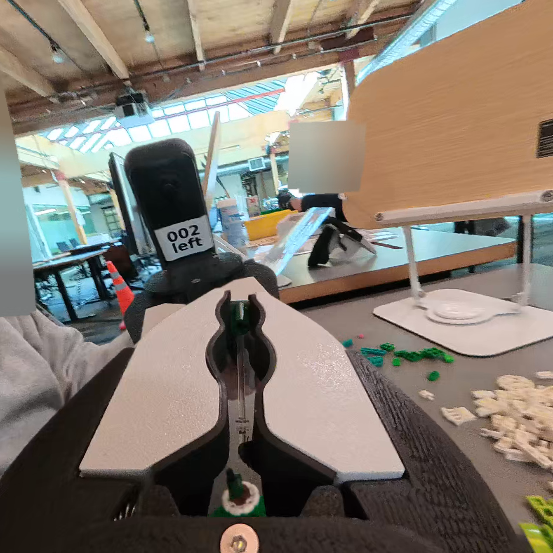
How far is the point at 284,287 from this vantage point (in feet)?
2.266

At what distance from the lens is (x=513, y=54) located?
1.490 feet

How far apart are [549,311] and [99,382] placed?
584 mm

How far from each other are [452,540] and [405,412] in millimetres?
27

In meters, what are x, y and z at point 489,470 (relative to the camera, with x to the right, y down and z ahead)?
(0.158, 0.150, 0.253)

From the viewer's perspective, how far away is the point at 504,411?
1.001ft

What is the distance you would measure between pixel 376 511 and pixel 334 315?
0.575 m

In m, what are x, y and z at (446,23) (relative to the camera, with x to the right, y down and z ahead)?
(2.292, -3.435, 5.448)

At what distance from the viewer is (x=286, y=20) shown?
5.031 metres

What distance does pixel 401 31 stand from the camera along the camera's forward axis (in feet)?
18.416

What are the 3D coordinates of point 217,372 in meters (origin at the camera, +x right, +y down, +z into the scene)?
(-0.019, 0.031, 0.097)

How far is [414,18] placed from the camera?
17.479 ft

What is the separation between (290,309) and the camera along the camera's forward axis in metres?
0.113

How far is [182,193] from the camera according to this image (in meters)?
0.223

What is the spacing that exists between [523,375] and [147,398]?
1.363 feet

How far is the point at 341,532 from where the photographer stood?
4.8 cm
